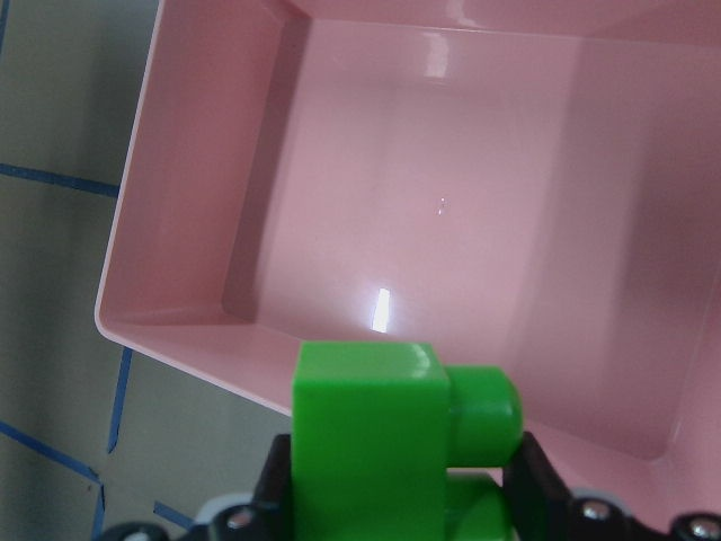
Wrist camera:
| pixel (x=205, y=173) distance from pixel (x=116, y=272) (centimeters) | 8.9 |
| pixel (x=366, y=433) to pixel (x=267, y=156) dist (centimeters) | 29.2 |
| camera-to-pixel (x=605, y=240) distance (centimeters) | 29.3 |
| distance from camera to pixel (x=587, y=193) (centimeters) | 29.7 |
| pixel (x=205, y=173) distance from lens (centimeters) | 35.2 |
